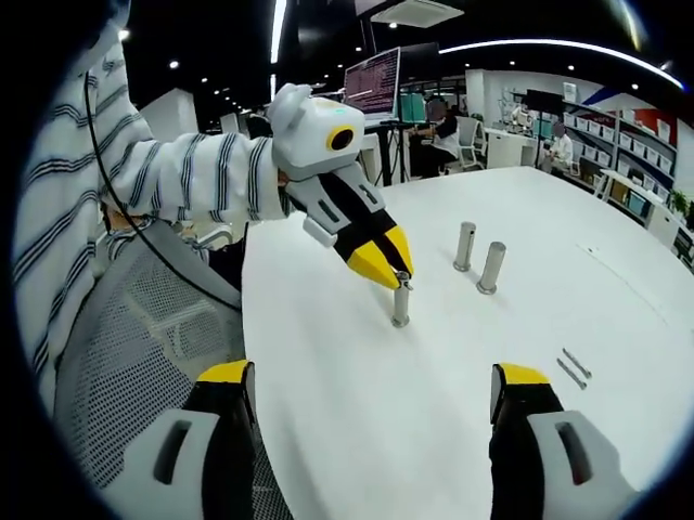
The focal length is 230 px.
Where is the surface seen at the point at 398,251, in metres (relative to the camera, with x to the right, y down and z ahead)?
(0.033, -0.012, 0.202)

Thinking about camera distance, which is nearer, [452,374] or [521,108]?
[452,374]

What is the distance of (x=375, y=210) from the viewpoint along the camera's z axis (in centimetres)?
21.2

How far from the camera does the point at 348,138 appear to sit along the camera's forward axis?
17.1 cm

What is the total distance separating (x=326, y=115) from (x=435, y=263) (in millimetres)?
237

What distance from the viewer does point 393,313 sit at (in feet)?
0.820

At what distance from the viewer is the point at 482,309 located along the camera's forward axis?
0.236m

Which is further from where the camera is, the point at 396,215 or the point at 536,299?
the point at 396,215

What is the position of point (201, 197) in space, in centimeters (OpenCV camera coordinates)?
(-18.4, -7.8, 20.7)

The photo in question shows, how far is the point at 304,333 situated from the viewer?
0.239 metres

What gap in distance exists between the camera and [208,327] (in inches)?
8.70

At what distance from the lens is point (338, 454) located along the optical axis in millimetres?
135

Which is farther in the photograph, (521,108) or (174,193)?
(521,108)

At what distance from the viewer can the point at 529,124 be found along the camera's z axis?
2.607m

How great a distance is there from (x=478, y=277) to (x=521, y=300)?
67 mm

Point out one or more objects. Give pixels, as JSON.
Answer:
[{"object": "mesh chair", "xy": [163, 314]}]

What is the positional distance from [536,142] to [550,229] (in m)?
3.627

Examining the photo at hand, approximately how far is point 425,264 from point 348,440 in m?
0.240
